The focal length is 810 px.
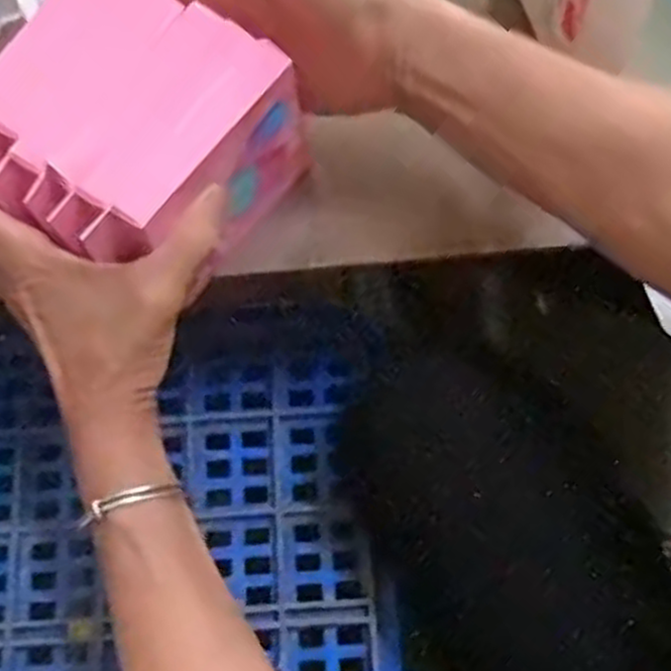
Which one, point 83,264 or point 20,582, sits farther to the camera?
point 20,582

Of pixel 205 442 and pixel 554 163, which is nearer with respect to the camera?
pixel 554 163

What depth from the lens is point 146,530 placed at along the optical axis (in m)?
0.35

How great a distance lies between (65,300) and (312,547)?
218 mm

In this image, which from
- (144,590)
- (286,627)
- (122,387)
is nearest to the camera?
(144,590)

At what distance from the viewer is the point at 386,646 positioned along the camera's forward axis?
0.47 meters

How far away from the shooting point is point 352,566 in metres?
0.48

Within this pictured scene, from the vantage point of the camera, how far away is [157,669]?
0.32m

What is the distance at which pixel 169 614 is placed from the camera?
1.085ft

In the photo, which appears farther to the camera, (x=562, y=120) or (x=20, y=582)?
(x=20, y=582)

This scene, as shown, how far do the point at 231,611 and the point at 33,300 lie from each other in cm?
16.4

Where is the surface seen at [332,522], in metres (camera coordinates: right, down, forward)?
(-0.002, 0.118, 0.497)

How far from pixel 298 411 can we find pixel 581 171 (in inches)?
9.99

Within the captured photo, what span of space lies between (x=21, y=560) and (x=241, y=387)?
17.4cm

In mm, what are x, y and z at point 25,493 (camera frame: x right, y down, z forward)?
(-198, 103, 516)

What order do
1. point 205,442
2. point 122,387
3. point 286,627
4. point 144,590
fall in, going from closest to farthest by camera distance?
point 144,590 → point 122,387 → point 286,627 → point 205,442

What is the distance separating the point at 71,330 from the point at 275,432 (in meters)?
0.18

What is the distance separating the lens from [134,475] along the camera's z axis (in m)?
0.36

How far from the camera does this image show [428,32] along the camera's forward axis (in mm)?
356

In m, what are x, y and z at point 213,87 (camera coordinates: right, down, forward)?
(-0.053, -0.107, 0.370)

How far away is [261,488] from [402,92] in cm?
25.6

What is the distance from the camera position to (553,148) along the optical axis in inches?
13.53

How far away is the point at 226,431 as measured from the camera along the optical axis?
522mm
